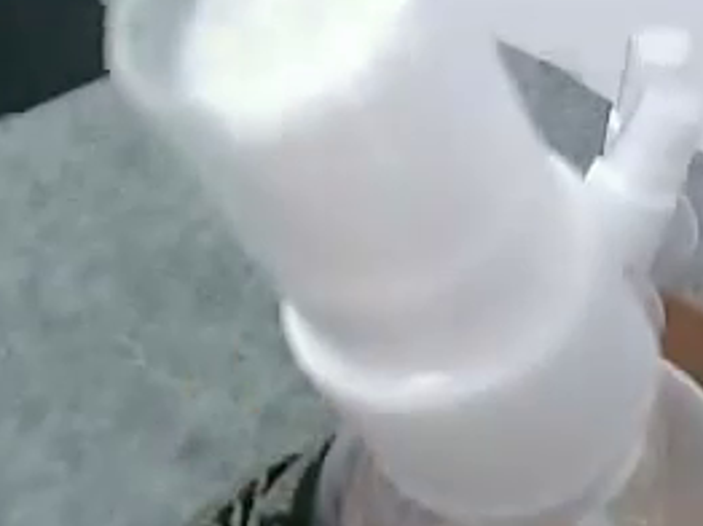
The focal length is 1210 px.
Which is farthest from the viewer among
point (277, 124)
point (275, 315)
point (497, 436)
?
point (275, 315)

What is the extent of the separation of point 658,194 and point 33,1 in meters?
0.16

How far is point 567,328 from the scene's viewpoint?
8.4 cm

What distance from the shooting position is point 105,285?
42.1 centimetres

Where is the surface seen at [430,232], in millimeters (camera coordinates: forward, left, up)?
(75, -5, 2)

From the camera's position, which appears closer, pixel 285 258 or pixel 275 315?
pixel 285 258

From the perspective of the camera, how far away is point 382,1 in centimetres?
6.8

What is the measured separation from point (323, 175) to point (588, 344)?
0.03 metres

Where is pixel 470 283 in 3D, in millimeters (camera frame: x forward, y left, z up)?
(79, -8, -1)

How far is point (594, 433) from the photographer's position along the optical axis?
0.306 ft

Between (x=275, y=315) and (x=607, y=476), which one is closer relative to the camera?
(x=607, y=476)

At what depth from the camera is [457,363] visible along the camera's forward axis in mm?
84

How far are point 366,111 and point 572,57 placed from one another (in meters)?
0.51

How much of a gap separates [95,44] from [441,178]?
3.66 inches

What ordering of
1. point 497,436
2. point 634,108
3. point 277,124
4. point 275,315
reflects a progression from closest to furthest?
point 277,124 → point 497,436 → point 634,108 → point 275,315

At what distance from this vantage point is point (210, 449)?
1.218 ft

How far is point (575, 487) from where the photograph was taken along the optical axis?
0.321 feet

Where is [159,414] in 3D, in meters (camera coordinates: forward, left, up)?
(0.380, 0.056, -0.045)

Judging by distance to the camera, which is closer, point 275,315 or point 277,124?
point 277,124

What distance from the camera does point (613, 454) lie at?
0.318 feet

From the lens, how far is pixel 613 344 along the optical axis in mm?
89

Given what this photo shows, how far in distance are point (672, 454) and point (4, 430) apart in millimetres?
296
